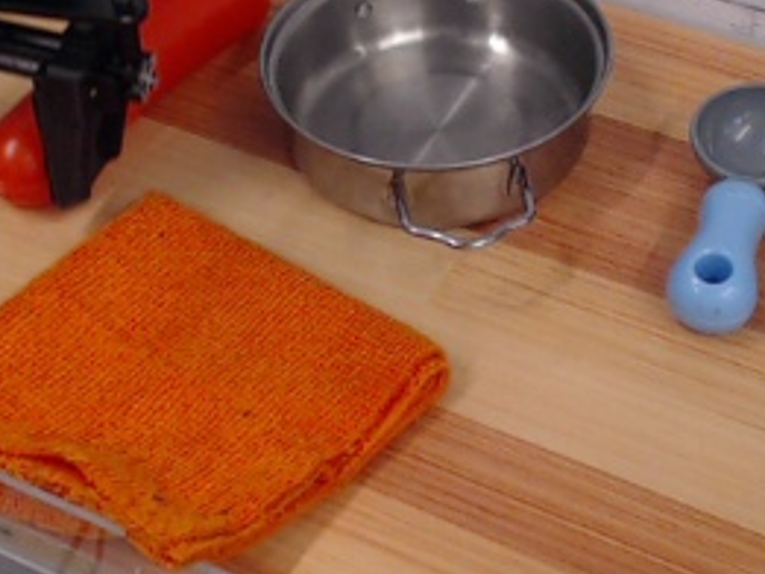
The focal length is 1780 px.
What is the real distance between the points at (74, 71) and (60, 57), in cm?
0.7
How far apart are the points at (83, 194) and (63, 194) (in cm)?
0.6
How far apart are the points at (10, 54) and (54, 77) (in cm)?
2.0
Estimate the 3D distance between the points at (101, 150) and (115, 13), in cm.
6.1
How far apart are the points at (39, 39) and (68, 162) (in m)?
0.033
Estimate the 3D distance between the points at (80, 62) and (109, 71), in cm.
0.8
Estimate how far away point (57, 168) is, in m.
0.481
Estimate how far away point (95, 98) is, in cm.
46.5
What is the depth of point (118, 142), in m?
0.500
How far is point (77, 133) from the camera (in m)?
0.468
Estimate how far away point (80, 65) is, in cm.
45.7
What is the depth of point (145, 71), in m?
0.467
